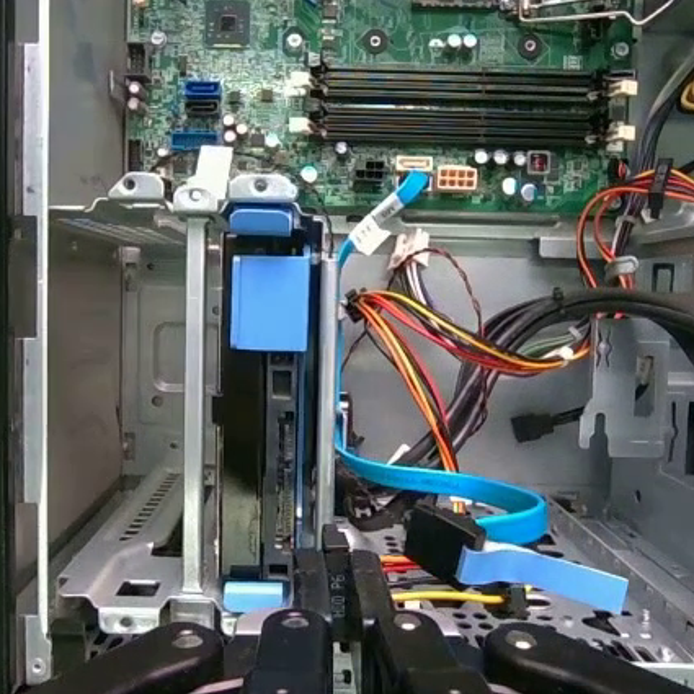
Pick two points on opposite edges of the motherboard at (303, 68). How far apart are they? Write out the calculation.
Real size ≈ 23.8 cm
Edge pixels: (128, 67), (627, 71)
Size in the image = √((627 − 128)² + (71 − 67)²) = 499 px
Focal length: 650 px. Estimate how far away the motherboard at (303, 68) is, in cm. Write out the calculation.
Distance = focal length × real size / size in the image = 650 × 23.8 / 499 = 31.0 cm
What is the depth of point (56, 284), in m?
0.240
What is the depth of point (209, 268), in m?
0.188
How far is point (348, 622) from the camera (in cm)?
12.7
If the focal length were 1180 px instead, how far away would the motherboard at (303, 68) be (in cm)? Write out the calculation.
Distance = focal length × real size / size in the image = 1180 × 23.8 / 499 = 56.3 cm
